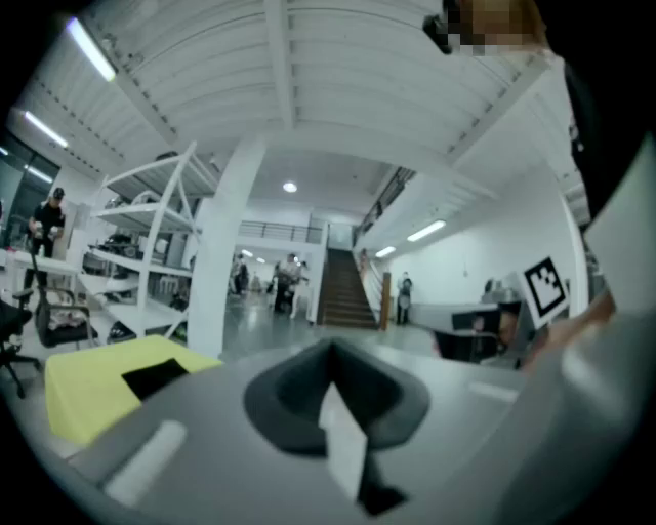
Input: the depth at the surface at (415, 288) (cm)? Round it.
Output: 409 cm or so.
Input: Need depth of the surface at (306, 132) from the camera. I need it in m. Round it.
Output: The surface at (306, 132) sits about 1.41 m away.
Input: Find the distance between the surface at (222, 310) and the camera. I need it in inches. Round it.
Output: I'd estimate 48 in.
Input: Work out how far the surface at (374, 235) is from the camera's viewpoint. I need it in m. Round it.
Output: About 4.53 m.
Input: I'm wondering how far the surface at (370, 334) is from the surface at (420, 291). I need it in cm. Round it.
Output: I get 217 cm.
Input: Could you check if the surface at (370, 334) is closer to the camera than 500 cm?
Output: yes
